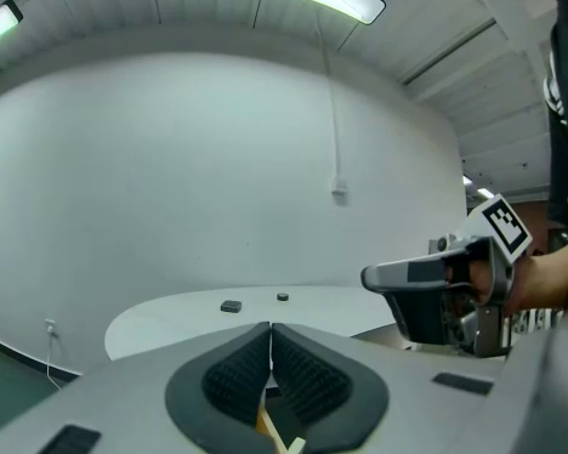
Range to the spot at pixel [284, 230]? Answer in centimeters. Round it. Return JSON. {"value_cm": 101}
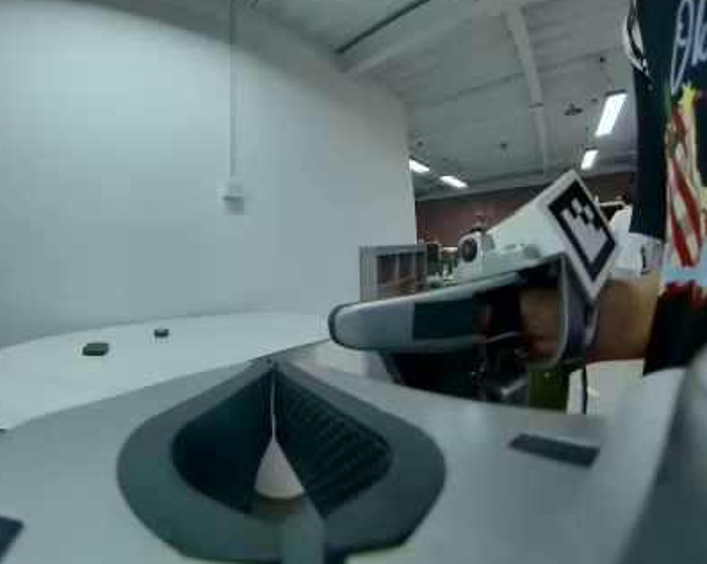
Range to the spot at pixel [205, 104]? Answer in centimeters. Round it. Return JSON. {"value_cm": 98}
